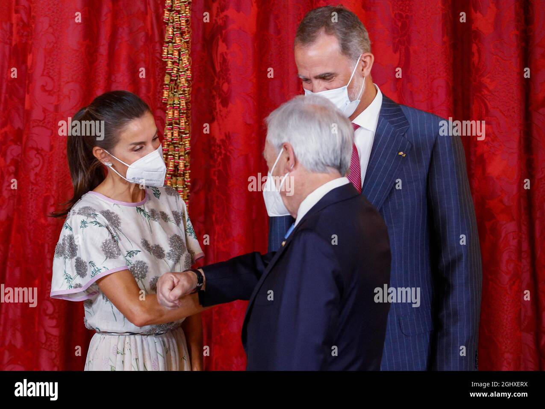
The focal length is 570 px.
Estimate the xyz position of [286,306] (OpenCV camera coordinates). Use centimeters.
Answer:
(3, 21, 119)

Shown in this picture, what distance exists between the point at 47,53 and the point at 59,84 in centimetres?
14

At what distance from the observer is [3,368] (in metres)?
2.46

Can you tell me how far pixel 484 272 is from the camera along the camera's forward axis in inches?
98.9

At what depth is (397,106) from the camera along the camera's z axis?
1.84m

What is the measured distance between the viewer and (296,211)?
1.37 meters

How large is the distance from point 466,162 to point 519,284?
58 cm

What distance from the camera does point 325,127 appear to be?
1305 mm

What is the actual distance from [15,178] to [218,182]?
90 cm

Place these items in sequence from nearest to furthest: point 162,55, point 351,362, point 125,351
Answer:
1. point 351,362
2. point 125,351
3. point 162,55

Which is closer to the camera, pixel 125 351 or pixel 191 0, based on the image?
pixel 125 351

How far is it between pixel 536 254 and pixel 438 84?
0.88m

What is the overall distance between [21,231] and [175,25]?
111 cm

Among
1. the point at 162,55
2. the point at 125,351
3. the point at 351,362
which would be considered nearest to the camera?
the point at 351,362

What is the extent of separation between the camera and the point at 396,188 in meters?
1.73

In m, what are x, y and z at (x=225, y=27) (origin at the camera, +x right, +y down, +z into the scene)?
(-0.21, -0.78, 2.49)

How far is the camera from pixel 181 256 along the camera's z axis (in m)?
1.88

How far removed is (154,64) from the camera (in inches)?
101

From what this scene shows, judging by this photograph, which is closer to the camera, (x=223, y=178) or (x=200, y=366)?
(x=200, y=366)

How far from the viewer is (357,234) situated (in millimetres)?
1251

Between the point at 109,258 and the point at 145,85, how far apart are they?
3.70 ft

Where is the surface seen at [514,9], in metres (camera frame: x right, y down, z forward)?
(1.05, -0.85, 2.47)
